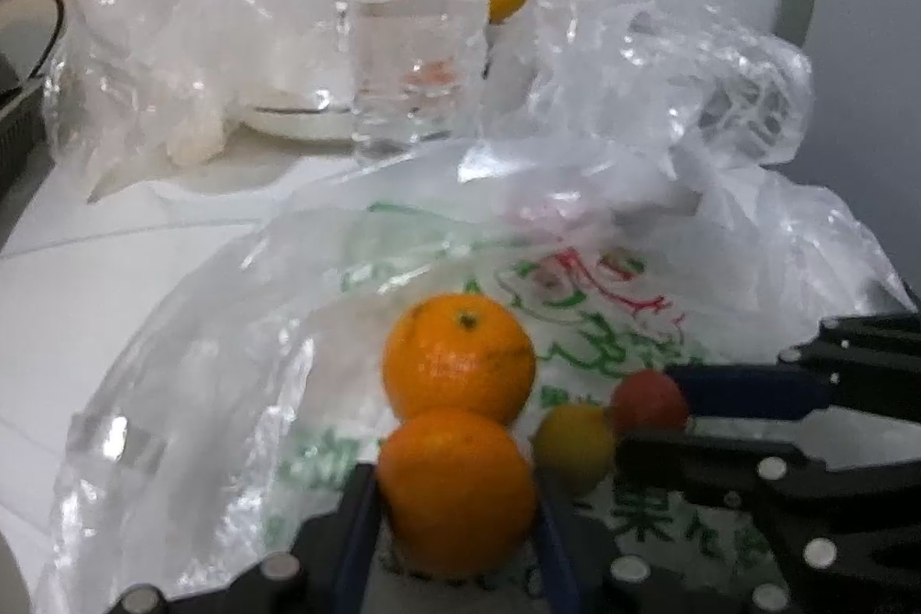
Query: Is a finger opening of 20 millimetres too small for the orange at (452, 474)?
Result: Yes
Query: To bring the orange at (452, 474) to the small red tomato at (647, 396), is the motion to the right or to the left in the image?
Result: Right
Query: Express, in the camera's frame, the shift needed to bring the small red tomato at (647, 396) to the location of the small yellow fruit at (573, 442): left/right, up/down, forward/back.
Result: Left by 26 millimetres, down by 12 millimetres, back by 9 millimetres
